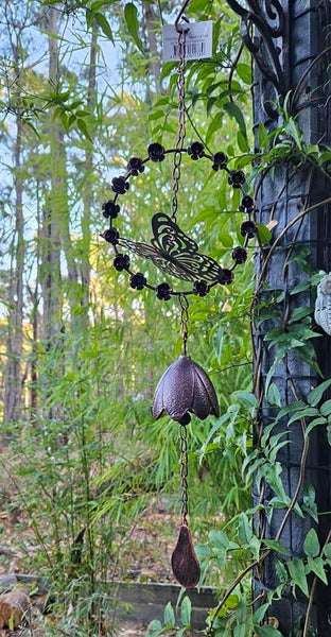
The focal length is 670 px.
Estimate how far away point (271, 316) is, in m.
0.805
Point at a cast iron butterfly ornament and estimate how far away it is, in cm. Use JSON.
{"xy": [199, 277], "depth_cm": 74.4}
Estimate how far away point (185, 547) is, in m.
0.760
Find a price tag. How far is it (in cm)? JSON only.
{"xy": [192, 41], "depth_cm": 74.1}
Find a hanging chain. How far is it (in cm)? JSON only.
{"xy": [179, 122], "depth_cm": 74.6}
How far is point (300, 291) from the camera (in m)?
0.789
